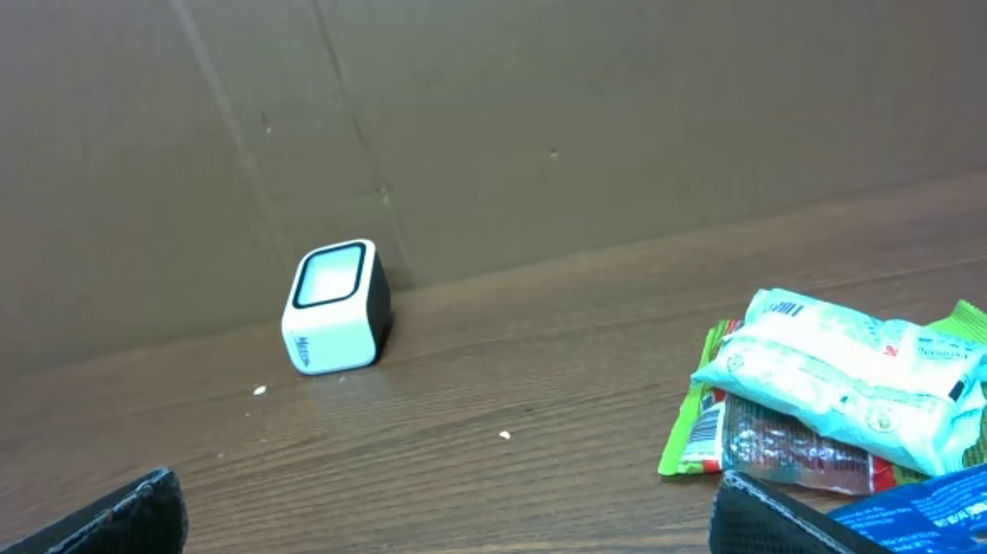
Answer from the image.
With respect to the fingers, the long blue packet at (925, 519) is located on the right.
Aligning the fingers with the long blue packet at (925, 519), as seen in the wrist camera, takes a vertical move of 8.2 cm down.
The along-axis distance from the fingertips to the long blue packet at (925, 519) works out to 7.4 cm.
